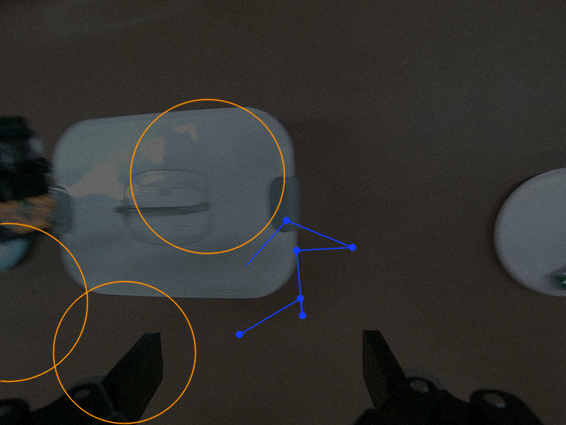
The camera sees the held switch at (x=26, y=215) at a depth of 0.351 metres.
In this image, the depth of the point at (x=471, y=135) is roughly 0.511 metres.
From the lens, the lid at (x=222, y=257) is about 0.443 metres away.
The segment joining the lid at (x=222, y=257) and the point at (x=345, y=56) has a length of 0.359 metres.
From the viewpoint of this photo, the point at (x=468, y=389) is 0.542 metres away.
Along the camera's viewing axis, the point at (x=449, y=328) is 0.541 metres out.
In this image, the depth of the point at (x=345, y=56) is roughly 0.530 metres.
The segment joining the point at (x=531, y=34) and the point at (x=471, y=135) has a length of 0.158 metres.
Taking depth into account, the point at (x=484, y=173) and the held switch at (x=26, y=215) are 0.595 metres apart.
